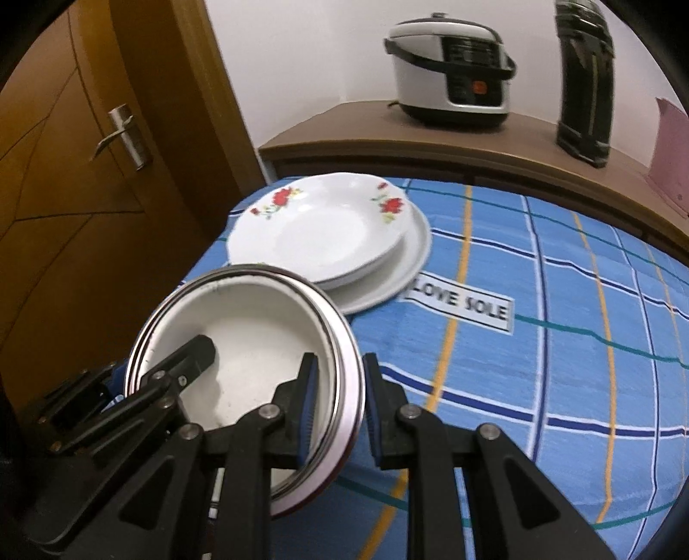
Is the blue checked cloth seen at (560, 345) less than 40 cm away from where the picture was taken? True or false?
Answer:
true
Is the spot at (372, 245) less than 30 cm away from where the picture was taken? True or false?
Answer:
true
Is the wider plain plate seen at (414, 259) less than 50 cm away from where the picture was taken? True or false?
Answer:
true
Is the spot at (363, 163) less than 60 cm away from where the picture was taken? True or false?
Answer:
true
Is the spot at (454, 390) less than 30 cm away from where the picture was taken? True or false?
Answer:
true
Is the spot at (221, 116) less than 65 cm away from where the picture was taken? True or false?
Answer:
true
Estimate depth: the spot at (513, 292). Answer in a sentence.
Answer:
The spot at (513, 292) appears at a camera distance of 18.8 cm.
